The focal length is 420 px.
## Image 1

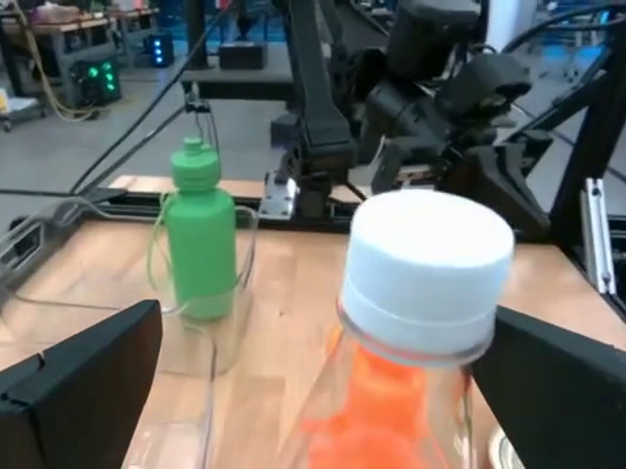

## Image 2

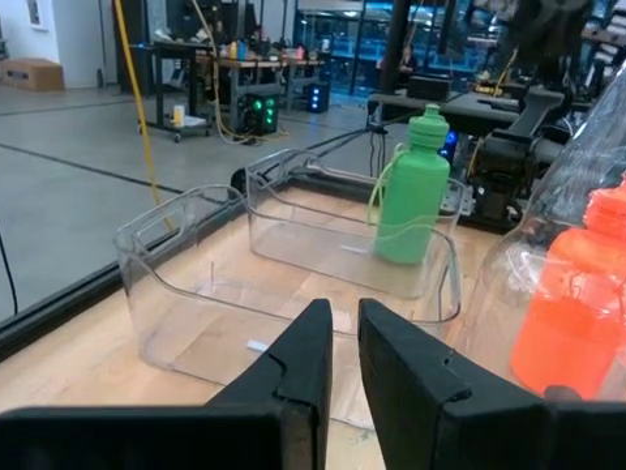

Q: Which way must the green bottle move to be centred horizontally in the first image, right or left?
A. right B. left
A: A
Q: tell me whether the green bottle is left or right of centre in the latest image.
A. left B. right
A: B
